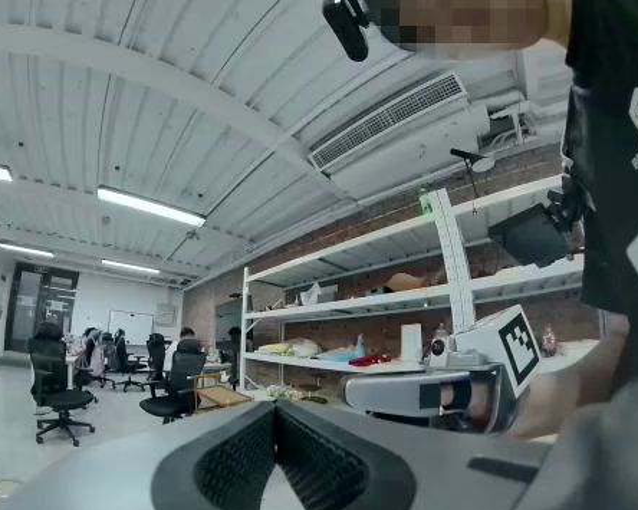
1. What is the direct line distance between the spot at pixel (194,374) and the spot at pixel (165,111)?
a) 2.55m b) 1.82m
a
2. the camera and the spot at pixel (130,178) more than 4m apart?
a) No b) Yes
a
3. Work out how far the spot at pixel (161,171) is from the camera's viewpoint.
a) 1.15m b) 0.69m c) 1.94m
c
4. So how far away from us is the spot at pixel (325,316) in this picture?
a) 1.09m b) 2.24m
b
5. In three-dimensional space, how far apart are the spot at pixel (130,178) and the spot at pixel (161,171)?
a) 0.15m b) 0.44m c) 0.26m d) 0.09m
b
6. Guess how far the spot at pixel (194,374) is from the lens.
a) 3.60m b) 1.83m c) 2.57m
b
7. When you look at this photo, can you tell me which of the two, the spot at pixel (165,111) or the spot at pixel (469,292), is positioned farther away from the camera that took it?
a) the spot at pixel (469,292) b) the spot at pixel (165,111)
b
